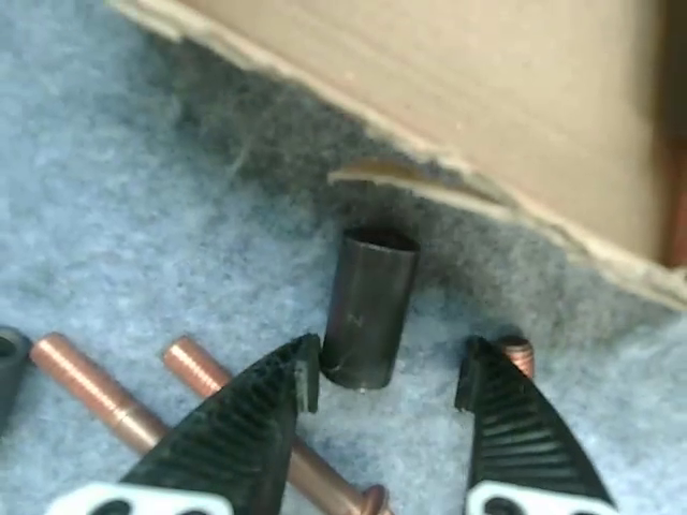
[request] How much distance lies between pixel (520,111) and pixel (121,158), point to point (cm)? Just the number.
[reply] 9.2
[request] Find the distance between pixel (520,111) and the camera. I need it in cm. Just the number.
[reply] 10.5
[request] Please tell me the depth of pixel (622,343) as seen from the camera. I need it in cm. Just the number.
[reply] 11.8
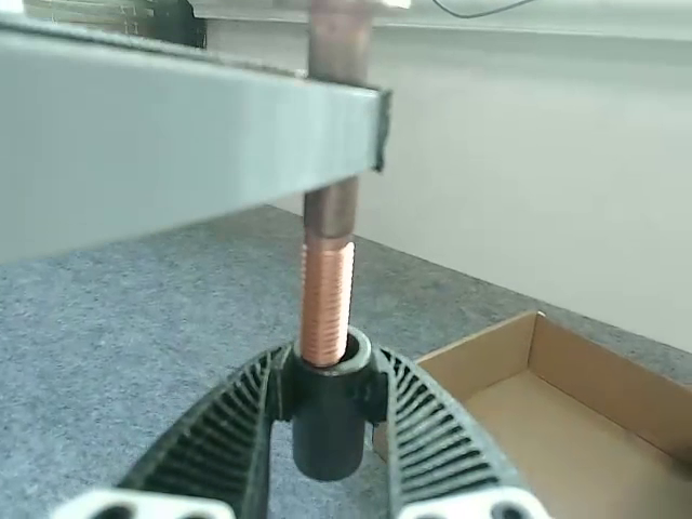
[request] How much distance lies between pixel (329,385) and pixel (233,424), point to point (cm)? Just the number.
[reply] 2.3
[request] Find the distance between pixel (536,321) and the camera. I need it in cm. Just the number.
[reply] 36.0
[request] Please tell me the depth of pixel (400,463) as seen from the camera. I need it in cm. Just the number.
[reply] 8.4
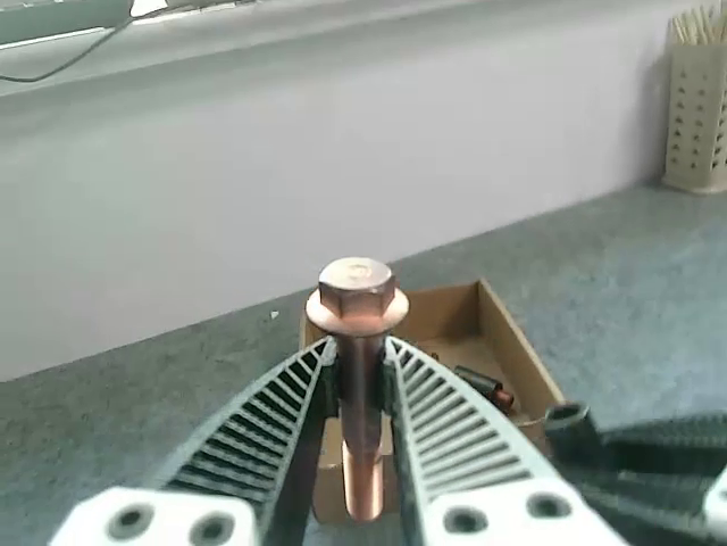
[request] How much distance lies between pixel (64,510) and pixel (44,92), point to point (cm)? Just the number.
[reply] 29.9
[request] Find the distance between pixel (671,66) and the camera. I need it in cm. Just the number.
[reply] 54.1
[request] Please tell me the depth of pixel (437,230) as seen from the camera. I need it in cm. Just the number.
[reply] 56.2
